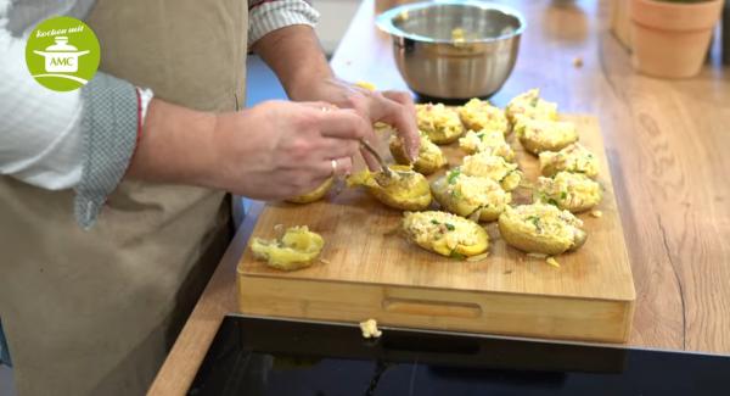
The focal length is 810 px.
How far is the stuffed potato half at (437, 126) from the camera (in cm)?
141.9
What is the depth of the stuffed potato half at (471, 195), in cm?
116.7
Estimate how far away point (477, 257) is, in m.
1.064
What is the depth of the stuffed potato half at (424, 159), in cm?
132.6
